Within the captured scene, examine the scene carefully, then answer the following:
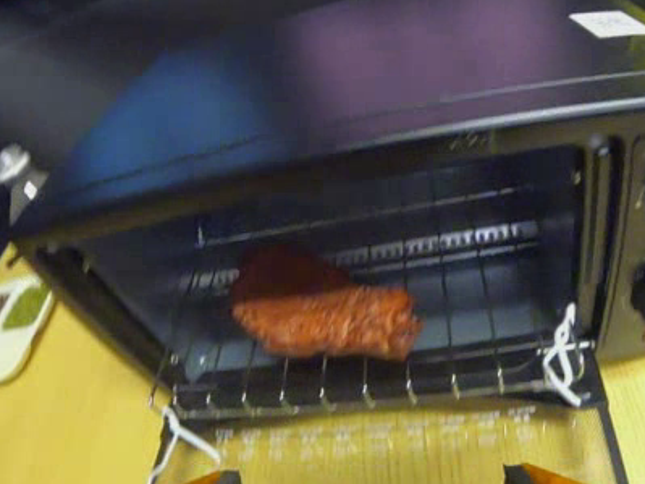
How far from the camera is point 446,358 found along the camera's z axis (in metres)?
0.25

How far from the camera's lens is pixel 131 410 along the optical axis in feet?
1.13

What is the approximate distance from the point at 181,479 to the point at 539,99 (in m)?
0.31

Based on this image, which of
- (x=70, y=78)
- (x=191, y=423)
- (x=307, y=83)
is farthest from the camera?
(x=70, y=78)

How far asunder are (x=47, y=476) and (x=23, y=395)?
0.10m

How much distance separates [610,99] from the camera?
151mm

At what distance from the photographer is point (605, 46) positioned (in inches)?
7.32

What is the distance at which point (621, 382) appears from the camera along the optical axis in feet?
0.82

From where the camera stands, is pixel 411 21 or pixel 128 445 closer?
pixel 411 21

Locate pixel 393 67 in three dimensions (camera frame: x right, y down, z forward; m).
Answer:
(0.029, -0.086, 0.215)

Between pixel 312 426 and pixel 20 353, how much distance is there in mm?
300

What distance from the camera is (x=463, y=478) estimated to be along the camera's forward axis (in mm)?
242

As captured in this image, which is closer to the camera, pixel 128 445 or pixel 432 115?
pixel 432 115

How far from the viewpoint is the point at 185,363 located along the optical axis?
1.020 feet

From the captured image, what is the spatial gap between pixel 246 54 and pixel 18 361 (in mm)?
359

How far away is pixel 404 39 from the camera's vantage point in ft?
0.78

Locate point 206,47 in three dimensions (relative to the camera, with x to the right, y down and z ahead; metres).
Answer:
(-0.081, -0.152, 0.334)

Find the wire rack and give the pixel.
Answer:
[364,374]
